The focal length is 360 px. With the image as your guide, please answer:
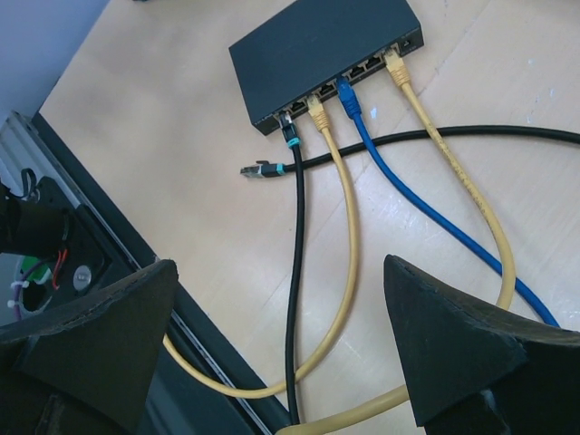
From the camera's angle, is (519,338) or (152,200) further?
(152,200)

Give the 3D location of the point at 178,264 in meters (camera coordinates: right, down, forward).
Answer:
(-0.111, 0.043, 0.353)

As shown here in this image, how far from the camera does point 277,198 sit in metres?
0.319

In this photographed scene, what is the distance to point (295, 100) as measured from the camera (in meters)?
0.307

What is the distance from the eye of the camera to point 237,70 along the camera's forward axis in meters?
0.344

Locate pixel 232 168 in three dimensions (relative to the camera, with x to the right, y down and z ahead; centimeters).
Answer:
(-5.8, -5.1, 35.1)

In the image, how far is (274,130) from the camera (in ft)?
1.110

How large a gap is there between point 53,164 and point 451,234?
51.0cm

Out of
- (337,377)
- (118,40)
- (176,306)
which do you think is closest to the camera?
(337,377)

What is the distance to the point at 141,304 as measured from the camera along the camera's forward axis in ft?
0.377

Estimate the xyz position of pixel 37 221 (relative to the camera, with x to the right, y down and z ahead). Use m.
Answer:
(-0.282, 0.002, 0.394)

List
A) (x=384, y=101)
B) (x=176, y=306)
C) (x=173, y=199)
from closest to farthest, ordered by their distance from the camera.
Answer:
(x=384, y=101) → (x=176, y=306) → (x=173, y=199)

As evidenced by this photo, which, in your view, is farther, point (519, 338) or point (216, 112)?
point (216, 112)

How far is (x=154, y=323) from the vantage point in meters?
0.126

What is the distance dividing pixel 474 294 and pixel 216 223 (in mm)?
226

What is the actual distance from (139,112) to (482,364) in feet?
1.501

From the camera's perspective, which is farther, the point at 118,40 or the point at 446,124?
the point at 118,40

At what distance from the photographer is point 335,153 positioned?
29.1cm

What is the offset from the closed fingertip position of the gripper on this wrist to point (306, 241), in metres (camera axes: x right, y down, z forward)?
(0.018, -0.002, 0.148)

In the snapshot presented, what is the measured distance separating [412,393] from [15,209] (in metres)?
0.437

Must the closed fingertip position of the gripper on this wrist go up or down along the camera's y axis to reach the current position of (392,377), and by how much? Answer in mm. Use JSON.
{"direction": "down", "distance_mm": 88}

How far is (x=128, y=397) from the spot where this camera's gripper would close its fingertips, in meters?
0.070

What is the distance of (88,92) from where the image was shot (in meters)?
0.498

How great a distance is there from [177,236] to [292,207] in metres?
0.130

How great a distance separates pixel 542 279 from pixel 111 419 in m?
0.239

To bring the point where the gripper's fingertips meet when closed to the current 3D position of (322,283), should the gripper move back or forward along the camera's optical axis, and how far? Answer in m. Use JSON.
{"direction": "forward", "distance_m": 0.133}

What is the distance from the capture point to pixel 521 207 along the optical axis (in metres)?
0.233
